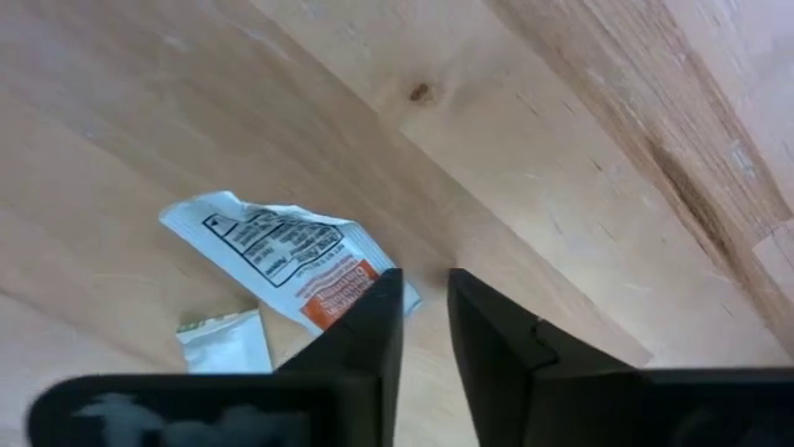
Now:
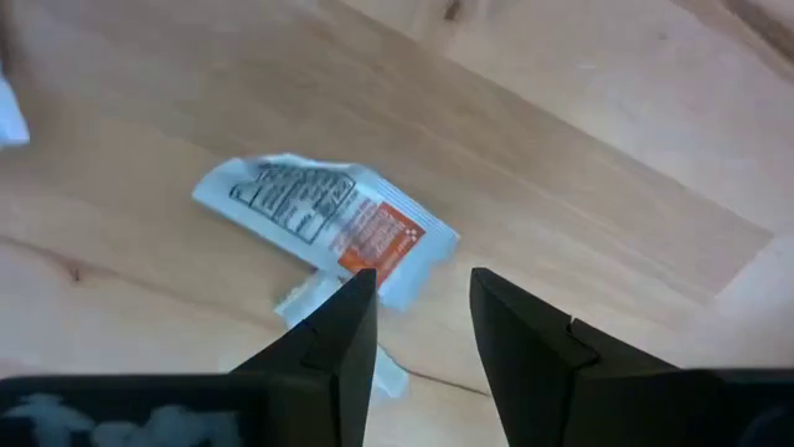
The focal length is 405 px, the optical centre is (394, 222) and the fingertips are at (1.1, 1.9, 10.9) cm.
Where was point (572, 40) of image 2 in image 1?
[522, 149]
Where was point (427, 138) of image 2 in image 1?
[368, 206]
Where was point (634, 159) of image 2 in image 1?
[554, 269]
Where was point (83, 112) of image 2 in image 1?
out of view
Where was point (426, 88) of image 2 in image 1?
[376, 158]
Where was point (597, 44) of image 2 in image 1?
[542, 158]
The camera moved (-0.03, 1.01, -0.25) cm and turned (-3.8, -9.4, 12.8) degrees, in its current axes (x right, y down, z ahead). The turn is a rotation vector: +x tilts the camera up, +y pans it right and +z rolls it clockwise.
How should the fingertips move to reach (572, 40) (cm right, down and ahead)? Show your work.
In image 1: (522, 149)
Lens distortion: small
Without the rotation = (522, 149) rotated by (3.8, 9.4, -12.8) degrees = (577, 78)
Shift in y = 78 - 40 = 38 px
Pixels from centre = 78 - 222 = -144 px
Depth = (focal length * move down - pixels from centre * move ahead) / shift = (405 * 1.01 - (-144) * (-0.25)) / 38 = (409.05 - 36) / 38 = 373.05 / 38 = 9.8 cm
Right of the camera = (x - centre x) * depth / focal length = (572 - 394) * 9.8 / 405 = 4.3 cm
Down from the camera = (y - centre y) * depth / focal length = (40 - 222) * 9.8 / 405 = -4.4 cm
From the fingertips = (right, down, depth) - fingertips = (4.3, -4.4, 9.8) - (1.1, 1.9, 10.9) = (3.2, -6.3, -1.1) cm
Is that point where the fingertips would close? no
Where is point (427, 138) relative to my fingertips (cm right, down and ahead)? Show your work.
In image 1: (368, 206)
Lens distortion: small
Without the rotation = (368, 206) rotated by (3.8, 9.4, -12.8) degrees = (428, 178)
Shift in y = 178 - 138 = 40 px
Pixels from centre = 178 - 222 = -44 px
Depth = (focal length * move down - pixels from centre * move ahead) / shift = (405 * 1.01 - (-44) * (-0.25)) / 40 = (409.05 - 11) / 40 = 398.05 / 40 = 10.0 cm
Right of the camera = (x - centre x) * depth / focal length = (427 - 394) * 10.0 / 405 = 0.8 cm
Down from the camera = (y - centre y) * depth / focal length = (138 - 222) * 10.0 / 405 = -2.1 cm
From the fingertips = (right, down, depth) - fingertips = (0.8, -2.1, 10.0) - (1.1, 1.9, 10.9) = (-0.3, -4.0, -0.9) cm
Is that point where the fingertips would close? no
